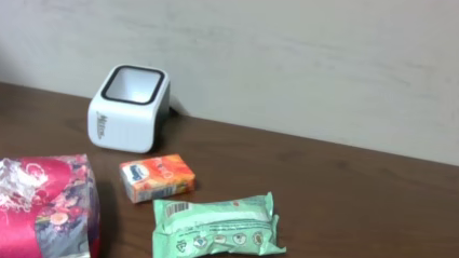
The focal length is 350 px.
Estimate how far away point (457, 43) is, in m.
0.519
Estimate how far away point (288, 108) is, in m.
0.593
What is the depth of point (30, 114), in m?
0.529
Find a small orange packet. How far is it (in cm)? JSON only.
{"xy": [159, 177], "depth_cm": 39.1}
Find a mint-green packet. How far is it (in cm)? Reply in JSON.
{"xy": [206, 229], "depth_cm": 32.1}
